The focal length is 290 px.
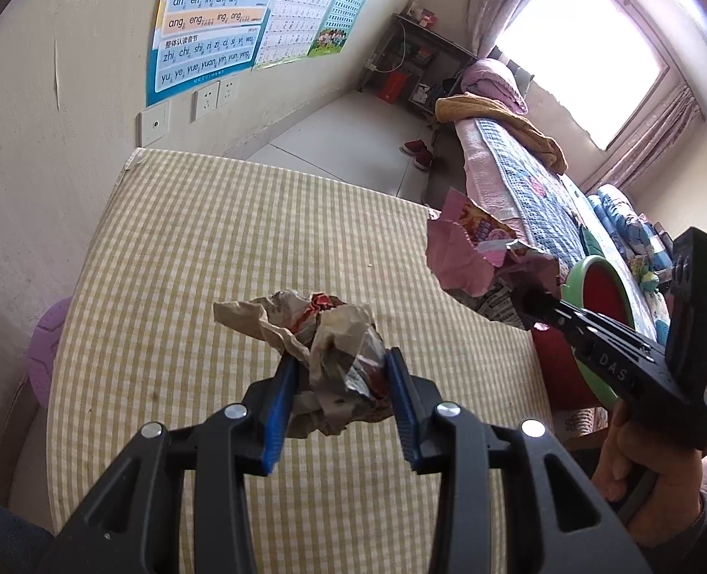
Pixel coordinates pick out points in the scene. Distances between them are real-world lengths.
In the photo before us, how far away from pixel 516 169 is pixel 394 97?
1749 mm

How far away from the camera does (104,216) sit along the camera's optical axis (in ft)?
0.67

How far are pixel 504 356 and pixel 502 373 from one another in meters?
0.03

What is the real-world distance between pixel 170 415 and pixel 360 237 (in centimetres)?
26.0

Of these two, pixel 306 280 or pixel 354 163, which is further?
pixel 354 163

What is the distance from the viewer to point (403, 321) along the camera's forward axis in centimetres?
28.6

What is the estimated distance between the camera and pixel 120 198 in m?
0.22

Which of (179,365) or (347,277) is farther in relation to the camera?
(347,277)

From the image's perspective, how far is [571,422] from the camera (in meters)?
0.39

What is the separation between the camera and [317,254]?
11.21 inches

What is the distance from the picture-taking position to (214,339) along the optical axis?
0.662 feet

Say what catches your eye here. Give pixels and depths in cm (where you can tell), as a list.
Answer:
- purple stool [48, 345]
- table [251, 232]: 26.7 cm

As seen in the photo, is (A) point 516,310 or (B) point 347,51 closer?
(A) point 516,310

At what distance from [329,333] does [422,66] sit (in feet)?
8.43

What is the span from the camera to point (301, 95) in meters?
1.11

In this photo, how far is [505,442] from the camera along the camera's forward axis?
6.5cm

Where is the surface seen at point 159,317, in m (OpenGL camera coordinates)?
(-0.150, -0.024, -0.188)

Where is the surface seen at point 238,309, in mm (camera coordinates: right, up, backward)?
(-56, -11, -134)
